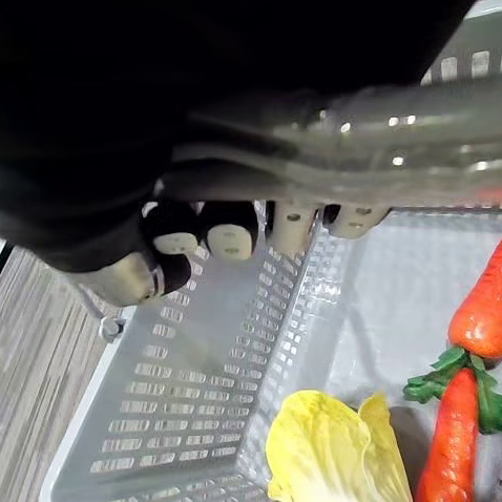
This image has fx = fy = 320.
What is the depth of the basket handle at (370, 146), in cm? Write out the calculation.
Physical size ≈ 2.1 cm
Opposite edges: (366, 90), (375, 204)
Size in pixels = √((375 - 366)² + (204 - 90)²) = 114 px
Depth = focal length · physical size / size in pixels = 320 · 2.1 / 114 = 5.9 cm
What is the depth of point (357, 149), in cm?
5.7
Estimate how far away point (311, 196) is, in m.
0.07
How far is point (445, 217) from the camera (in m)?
0.32
